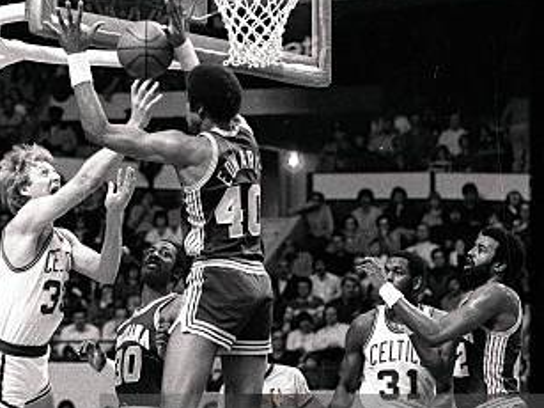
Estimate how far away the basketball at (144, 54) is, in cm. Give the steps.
Opposite edges: (144, 20), (144, 80)
Actual size ≈ 27.7 cm
Size in the image = 80 − 20 = 60 px
Focal length ≈ 1940 px
Distance = focal length × actual size / size in the image = 1940 × 27.7 / 60 = 895.6 cm
